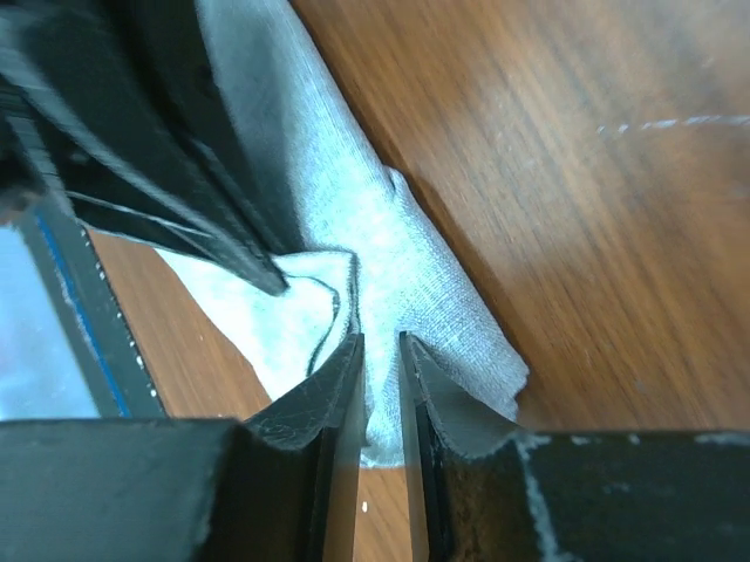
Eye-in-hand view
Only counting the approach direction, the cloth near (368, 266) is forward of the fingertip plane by 1 in.
